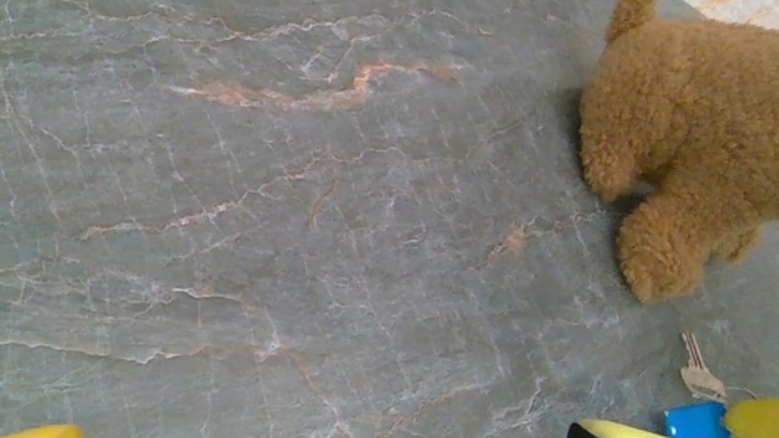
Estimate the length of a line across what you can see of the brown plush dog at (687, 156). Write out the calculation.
Physical size ≈ 15.9 cm
Opposite edges: (687, 21), (687, 293)
Size in pixels = 293 - 21 = 272 px
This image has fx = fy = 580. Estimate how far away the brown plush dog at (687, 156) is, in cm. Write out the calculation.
Depth = focal length * physical size / size in pixels = 580 * 15.9 / 272 = 33.9 cm
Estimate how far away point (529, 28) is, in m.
0.393
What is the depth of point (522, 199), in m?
0.317
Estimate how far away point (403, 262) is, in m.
0.250
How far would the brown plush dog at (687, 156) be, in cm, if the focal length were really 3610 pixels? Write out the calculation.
Depth = focal length * physical size / size in pixels = 3610 * 15.9 / 272 = 211.0 cm
